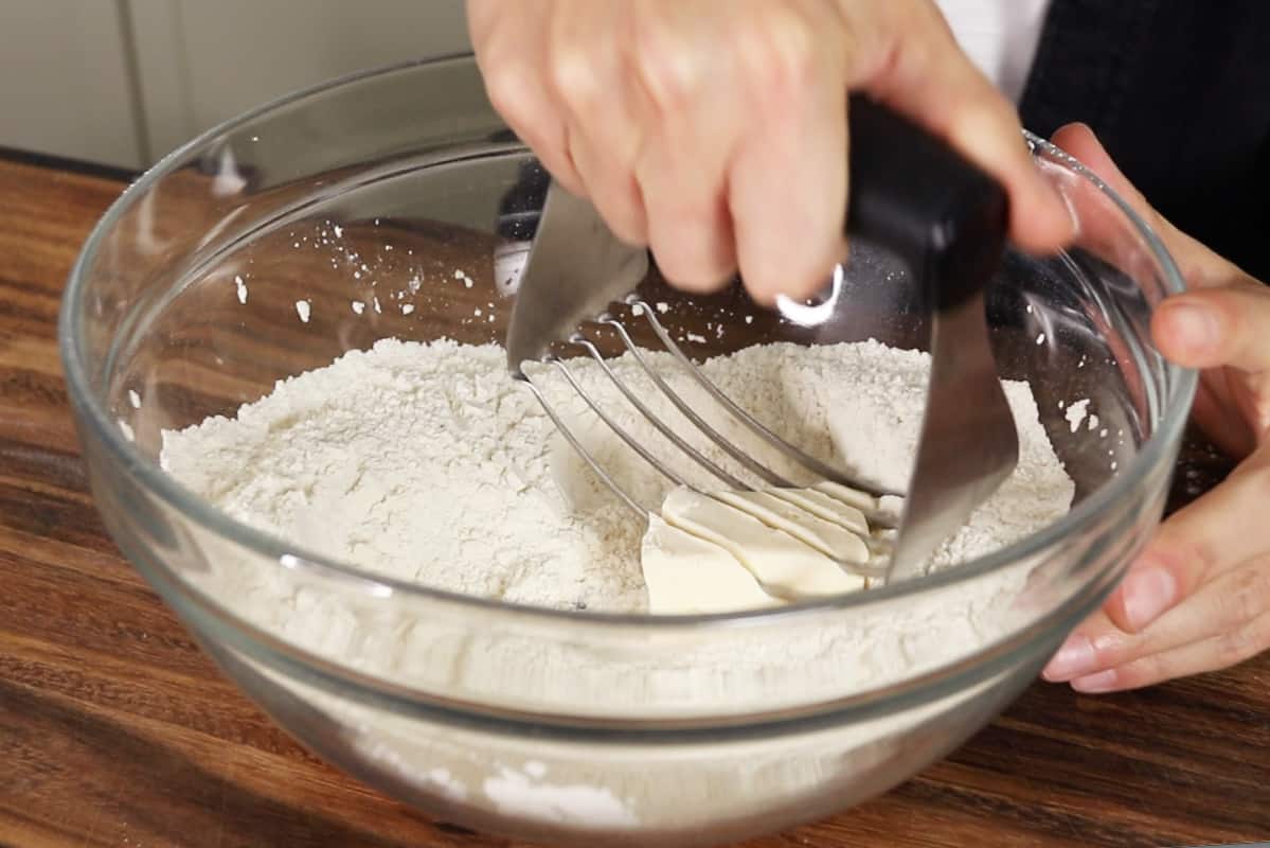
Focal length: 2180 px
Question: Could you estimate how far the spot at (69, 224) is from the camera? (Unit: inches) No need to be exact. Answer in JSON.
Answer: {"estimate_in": 28}

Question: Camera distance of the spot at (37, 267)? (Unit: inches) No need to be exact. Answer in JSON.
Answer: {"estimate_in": 28}

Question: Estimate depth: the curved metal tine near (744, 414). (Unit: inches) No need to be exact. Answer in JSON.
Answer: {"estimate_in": 23}

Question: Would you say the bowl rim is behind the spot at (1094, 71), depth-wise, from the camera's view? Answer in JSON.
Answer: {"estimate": false}

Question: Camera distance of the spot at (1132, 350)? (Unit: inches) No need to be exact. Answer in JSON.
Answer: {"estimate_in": 22}

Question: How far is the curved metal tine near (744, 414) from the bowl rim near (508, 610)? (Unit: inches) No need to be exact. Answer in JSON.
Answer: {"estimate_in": 7}

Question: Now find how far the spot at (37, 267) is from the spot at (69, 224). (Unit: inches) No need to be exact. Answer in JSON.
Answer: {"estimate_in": 1}

